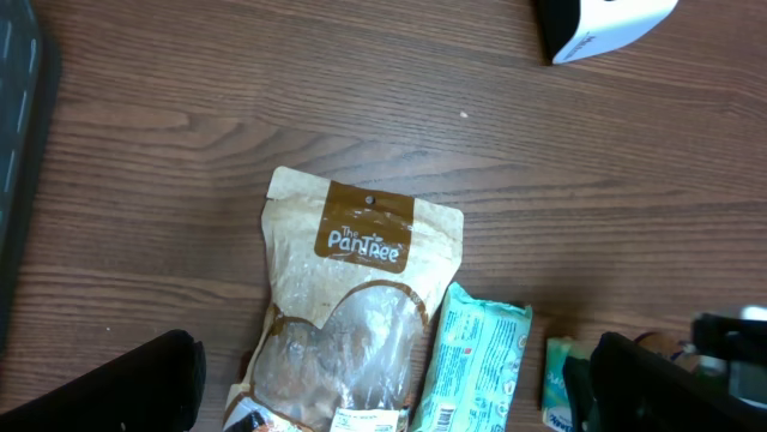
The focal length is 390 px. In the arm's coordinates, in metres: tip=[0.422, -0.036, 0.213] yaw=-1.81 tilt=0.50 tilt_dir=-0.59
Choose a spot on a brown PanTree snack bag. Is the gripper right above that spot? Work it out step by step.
Brown PanTree snack bag: at (366, 245)
Going straight down, the gripper lands at: (335, 266)
Gap right in the image ≈ 0.023 m
Gap up in the image ≈ 0.015 m
Image right, in the arm's axes = (cos(yaw), sin(yaw)) = (cos(-1.81), sin(-1.81)) = (-0.237, -0.972)
Image up, in the arm's axes = (-sin(yaw), cos(yaw)) = (0.972, -0.237)
Move = gap right × image right + gap up × image up = 0.023 × (-0.237, -0.972) + 0.015 × (0.972, -0.237) = (0.009, -0.026) m
Target = tip + move = (0.422, -0.036) + (0.009, -0.026) = (0.431, -0.062) m
Distance to move = √(0.009² + (-0.026)²) = 0.028 m
Lined up (within 0.02 m)? 0.028 ≥ 0.02, so no
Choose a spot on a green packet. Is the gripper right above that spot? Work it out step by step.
Green packet: at (472, 373)
Going straight down, the gripper lands at: (335, 266)
Gap right in the image ≈ 0.110 m
Gap up in the image ≈ -0.088 m
Image right, in the arm's axes = (cos(yaw), sin(yaw)) = (cos(-1.81), sin(-1.81)) = (-0.237, -0.972)
Image up, in the arm's axes = (-sin(yaw), cos(yaw)) = (0.972, -0.237)
Move = gap right × image right + gap up × image up = 0.110 × (-0.237, -0.972) + (-0.088) × (0.972, -0.237) = (-0.112, -0.086) m
Target = tip + move = (0.422, -0.036) + (-0.112, -0.086) = (0.310, -0.122) m
Distance to move = √((-0.112)² + (-0.086)²) = 0.141 m
Lined up (within 0.02 m)? 0.141 ≥ 0.02, so no
